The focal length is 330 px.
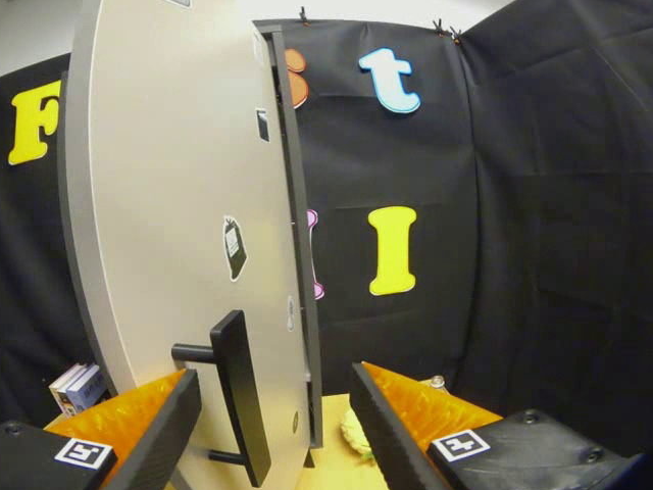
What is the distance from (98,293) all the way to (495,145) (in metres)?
1.044

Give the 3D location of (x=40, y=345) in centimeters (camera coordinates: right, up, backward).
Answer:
(-88.9, -39.5, -73.0)

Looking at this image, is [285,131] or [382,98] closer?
[285,131]

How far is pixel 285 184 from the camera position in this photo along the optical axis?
1.339ft

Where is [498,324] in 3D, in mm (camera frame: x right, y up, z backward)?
(554, -286, -937)

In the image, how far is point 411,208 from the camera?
941mm

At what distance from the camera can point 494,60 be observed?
78.5 cm

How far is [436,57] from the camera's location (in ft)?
2.917

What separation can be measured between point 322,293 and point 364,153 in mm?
463

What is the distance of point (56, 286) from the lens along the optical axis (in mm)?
733

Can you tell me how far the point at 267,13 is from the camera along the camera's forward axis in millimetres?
808

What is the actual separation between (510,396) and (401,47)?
4.303 ft

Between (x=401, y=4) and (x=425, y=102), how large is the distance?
471mm

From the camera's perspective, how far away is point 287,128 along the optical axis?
408mm

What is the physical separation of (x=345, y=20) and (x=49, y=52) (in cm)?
104.3

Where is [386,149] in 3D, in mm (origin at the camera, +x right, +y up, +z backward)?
(176, 305, -904)

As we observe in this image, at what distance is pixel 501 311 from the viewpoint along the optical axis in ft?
3.039

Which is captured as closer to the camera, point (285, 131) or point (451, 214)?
point (285, 131)

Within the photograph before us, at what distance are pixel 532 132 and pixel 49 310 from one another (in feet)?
4.980

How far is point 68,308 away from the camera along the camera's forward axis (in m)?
0.749

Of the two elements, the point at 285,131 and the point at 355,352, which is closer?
the point at 285,131
